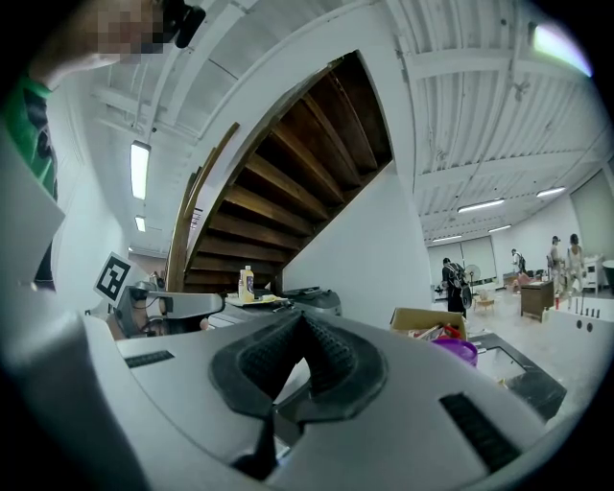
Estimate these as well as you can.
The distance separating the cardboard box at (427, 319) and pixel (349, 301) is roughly 2.7 feet.
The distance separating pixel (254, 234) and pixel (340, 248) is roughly 3.2 feet.
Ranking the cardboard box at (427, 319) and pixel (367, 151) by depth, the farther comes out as pixel (367, 151).
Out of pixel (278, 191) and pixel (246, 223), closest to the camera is pixel (278, 191).
